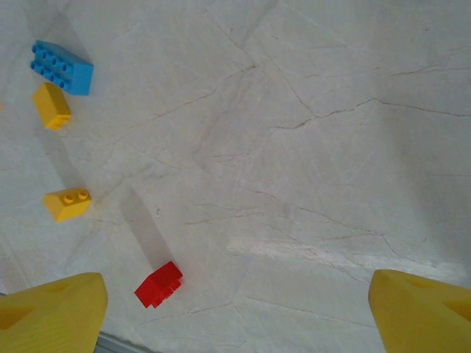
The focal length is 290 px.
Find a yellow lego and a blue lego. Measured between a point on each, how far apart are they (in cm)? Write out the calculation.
Yellow lego: at (48, 98), depth ≈ 29.9 cm
Blue lego: at (54, 62), depth ≈ 27.5 cm
Gap in the image plane ≈ 3.6 cm
Depth gap = 29.9 − 27.5 = 2.4 cm
Distance = √(gap in the image plane² + depth gap²) = √(3.6² + 2.4²) = 4.3 cm
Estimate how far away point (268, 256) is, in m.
0.229
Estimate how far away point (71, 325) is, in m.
0.076
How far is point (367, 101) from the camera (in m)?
0.175
